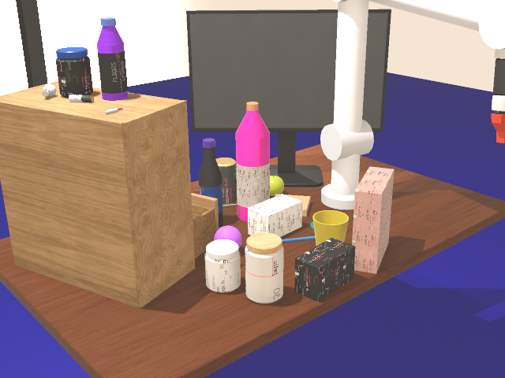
(1) the camera and the jar at 222,266 more than 2.4 meters apart? (Y/N)
Solution: N.
(2) How far is the monitor at 278,75 from where the picture was taken?
Solution: Approx. 1.85 meters.
(3) The box at 372,218 is how far from the camera?
Solution: Approx. 1.36 meters.
(4) Find the distance between the surface at 331,238 and the camera.
Solution: Approx. 1.39 meters.
(5) distance from camera to the surface at 411,105?
Solution: Approx. 5.47 meters.
(6) Pick the nearer of the surface at 285,164 and the surface at 121,171.
Solution: The surface at 121,171.
(7) What's the as-the-crow-flies distance from the monitor at 278,75 to the box at 372,218?
Solution: Approx. 0.65 meters.
(8) i need the depth for the surface at 328,275
Solution: Approx. 1.30 meters.
